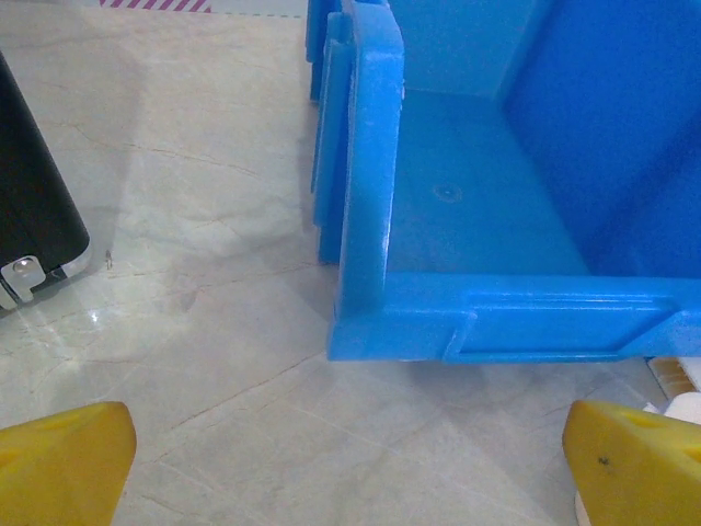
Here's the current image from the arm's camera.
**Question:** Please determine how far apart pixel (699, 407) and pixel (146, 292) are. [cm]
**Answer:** 21 cm

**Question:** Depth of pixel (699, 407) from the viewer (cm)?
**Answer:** 14 cm

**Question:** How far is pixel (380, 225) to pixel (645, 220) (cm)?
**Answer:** 16 cm

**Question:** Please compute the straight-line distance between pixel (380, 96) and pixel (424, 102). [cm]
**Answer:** 22 cm

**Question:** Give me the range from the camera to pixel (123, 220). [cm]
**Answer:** 20 cm

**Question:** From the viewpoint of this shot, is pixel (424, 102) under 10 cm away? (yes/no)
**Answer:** no

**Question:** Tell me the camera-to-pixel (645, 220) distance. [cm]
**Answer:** 20 cm

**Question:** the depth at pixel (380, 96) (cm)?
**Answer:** 10 cm

